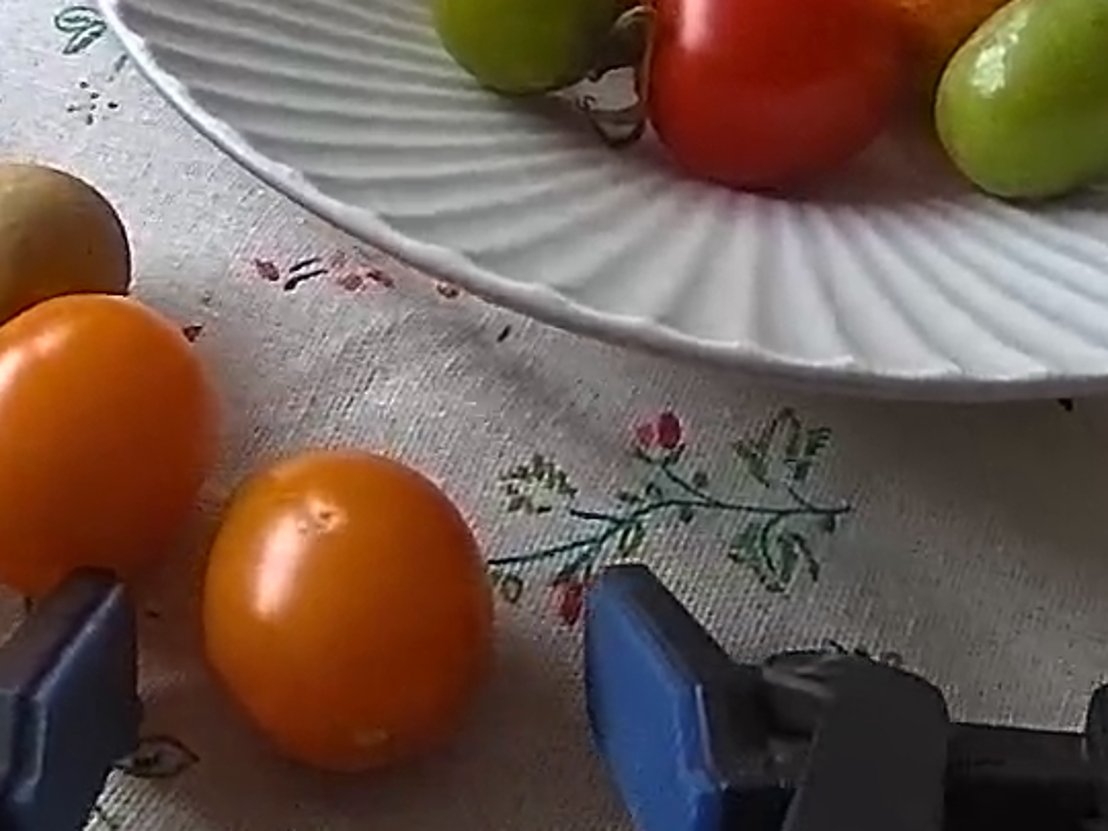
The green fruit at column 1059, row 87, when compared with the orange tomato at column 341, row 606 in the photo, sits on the right.
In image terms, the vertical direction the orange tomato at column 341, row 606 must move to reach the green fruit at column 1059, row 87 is up.
